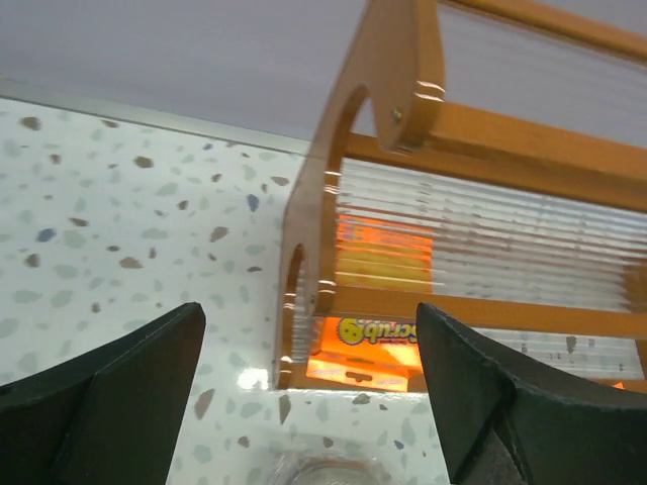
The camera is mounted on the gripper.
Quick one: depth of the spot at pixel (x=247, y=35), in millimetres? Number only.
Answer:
364
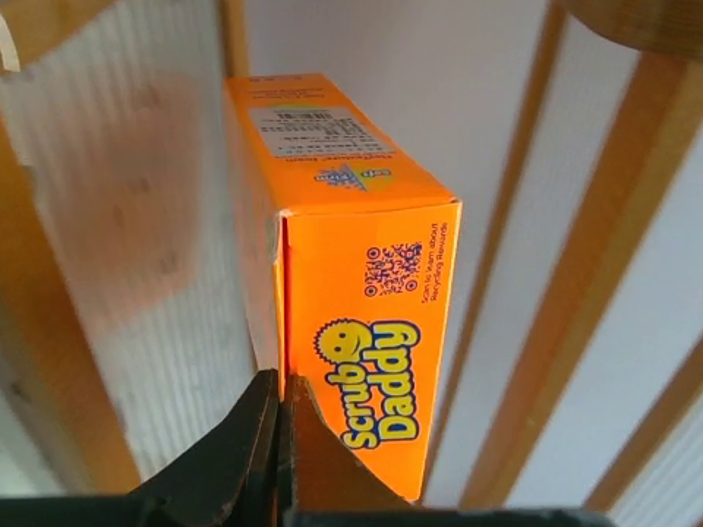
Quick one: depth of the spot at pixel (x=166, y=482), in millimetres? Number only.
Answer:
78
